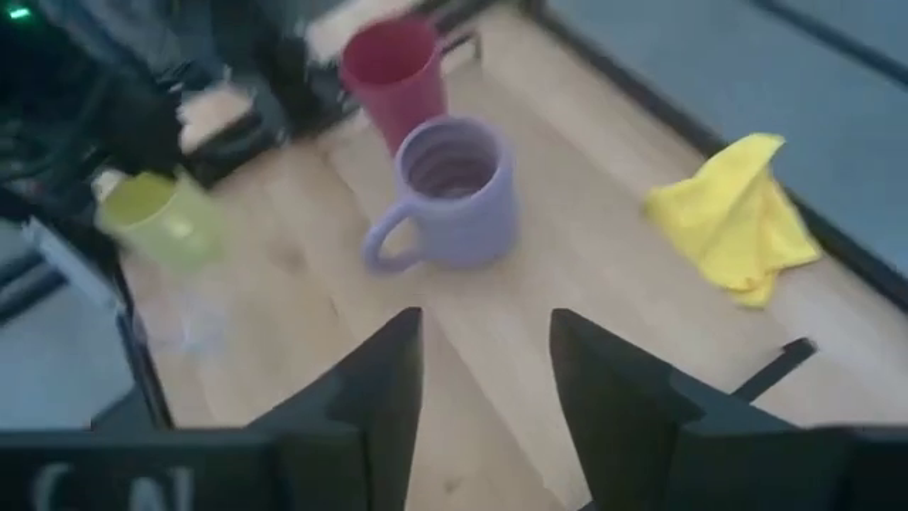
Input: which way should the gripper go, right or left, to give the handle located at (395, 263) more room?
a. left
b. right
Output: b
Input: Tell me the move, in the camera's own directions (left/right, up/down, forward/back), that brings the handle located at (395, 263) to where the lilac mug located at (451, 161) is.
a. right by 4 centimeters / down by 8 centimeters / back by 0 centimeters
b. right by 4 centimeters / up by 8 centimeters / back by 0 centimeters
c. left by 4 centimeters / down by 8 centimeters / back by 0 centimeters
d. left by 4 centimeters / up by 8 centimeters / back by 0 centimeters
Output: b
